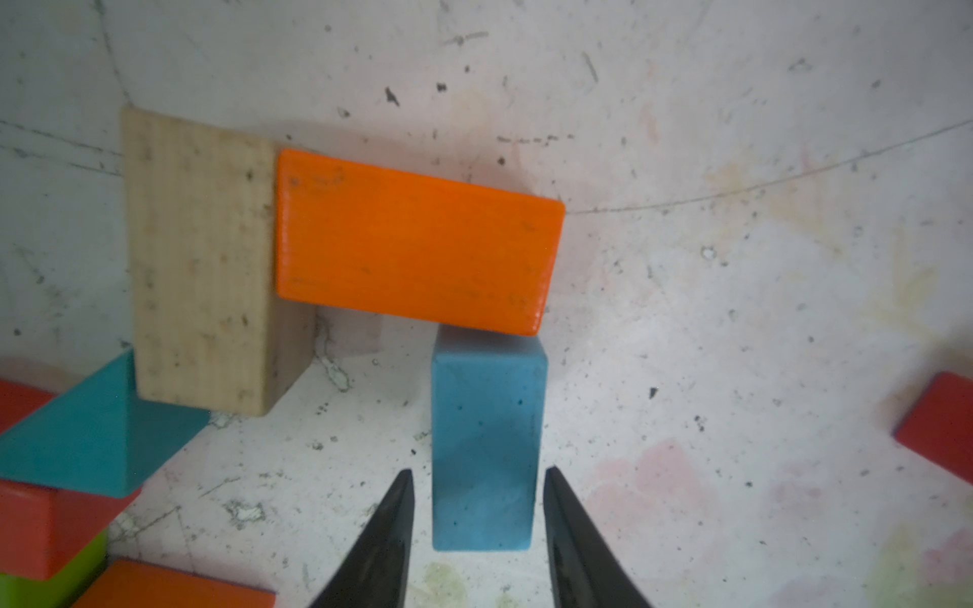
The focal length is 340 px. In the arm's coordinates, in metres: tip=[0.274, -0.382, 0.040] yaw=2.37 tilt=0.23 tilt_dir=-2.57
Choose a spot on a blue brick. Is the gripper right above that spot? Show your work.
Blue brick: at (485, 421)
Spot straight below the gripper: (480, 490)
Gap right in the picture ≈ 0.002 m
Gap up in the picture ≈ 0.023 m
Picture right, in the arm's axes = (cos(yaw), sin(yaw)) = (cos(2.37), sin(2.37)) = (-0.717, 0.697)
Picture up, in the arm's axes = (-sin(yaw), cos(yaw)) = (-0.697, -0.717)
Move = gap right · picture right + gap up · picture up = 0.002 · (-0.717, 0.697) + 0.023 · (-0.697, -0.717) = (-0.017, -0.015) m
Target = tip + move = (0.274, -0.382) + (-0.017, -0.015) = (0.257, -0.397) m
Length of the move = √((-0.017)² + (-0.015)²) = 0.023 m
Lined up (within 0.02 m)? 0.023 ≥ 0.02, so no
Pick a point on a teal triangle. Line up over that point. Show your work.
Teal triangle: at (89, 437)
Spot straight below the gripper: (480, 490)
Gap right in the picture ≈ -0.093 m
Gap up in the picture ≈ 0.022 m
Picture right, in the arm's axes = (cos(yaw), sin(yaw)) = (cos(2.37), sin(2.37)) = (-0.717, 0.697)
Picture up, in the arm's axes = (-sin(yaw), cos(yaw)) = (-0.697, -0.717)
Move = gap right · picture right + gap up · picture up = -0.093 · (-0.717, 0.697) + 0.022 · (-0.697, -0.717) = (0.051, -0.081) m
Target = tip + move = (0.274, -0.382) + (0.051, -0.081) = (0.325, -0.463) m
Length of the move = √(0.051² + (-0.081)²) = 0.096 m
Lined up before moving (within 0.02 m)? 0.096 ≥ 0.02, so no
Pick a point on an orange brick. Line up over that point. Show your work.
Orange brick: at (416, 241)
Spot straight below the gripper: (480, 490)
Gap right in the picture ≈ -0.013 m
Gap up in the picture ≈ 0.065 m
Picture right, in the arm's axes = (cos(yaw), sin(yaw)) = (cos(2.37), sin(2.37)) = (-0.717, 0.697)
Picture up, in the arm's axes = (-sin(yaw), cos(yaw)) = (-0.697, -0.717)
Move = gap right · picture right + gap up · picture up = -0.013 · (-0.717, 0.697) + 0.065 · (-0.697, -0.717) = (-0.036, -0.056) m
Target = tip + move = (0.274, -0.382) + (-0.036, -0.056) = (0.238, -0.438) m
Length of the move = √((-0.036)² + (-0.056)²) = 0.067 m
Lined up before moving (within 0.02 m)? 0.067 ≥ 0.02, so no
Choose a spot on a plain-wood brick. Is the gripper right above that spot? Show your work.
Plain-wood brick: at (201, 264)
Spot straight below the gripper: (480, 490)
Gap right in the picture ≈ -0.059 m
Gap up in the picture ≈ 0.061 m
Picture right, in the arm's axes = (cos(yaw), sin(yaw)) = (cos(2.37), sin(2.37)) = (-0.717, 0.697)
Picture up, in the arm's axes = (-sin(yaw), cos(yaw)) = (-0.697, -0.717)
Move = gap right · picture right + gap up · picture up = -0.059 · (-0.717, 0.697) + 0.061 · (-0.697, -0.717) = (0.000, -0.085) m
Target = tip + move = (0.274, -0.382) + (0.000, -0.085) = (0.274, -0.467) m
Length of the move = √(0.000² + (-0.085)²) = 0.085 m
Lined up (within 0.02 m)? 0.085 ≥ 0.02, so no
